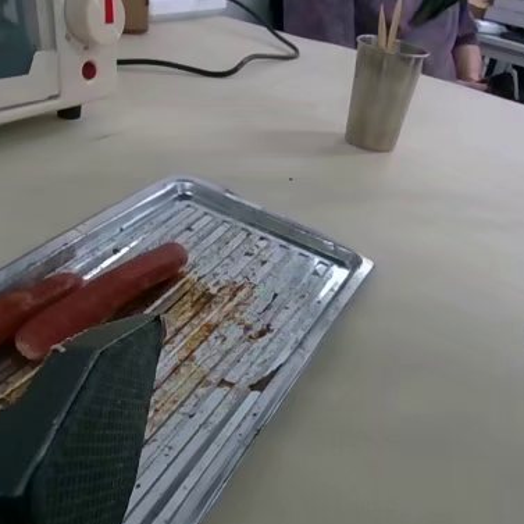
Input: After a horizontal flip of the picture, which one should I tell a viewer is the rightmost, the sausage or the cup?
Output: the sausage
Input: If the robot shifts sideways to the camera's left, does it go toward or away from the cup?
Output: away from
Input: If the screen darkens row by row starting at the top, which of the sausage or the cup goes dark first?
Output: the cup
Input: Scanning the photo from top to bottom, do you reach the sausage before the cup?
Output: no
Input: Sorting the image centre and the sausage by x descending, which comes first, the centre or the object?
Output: the centre
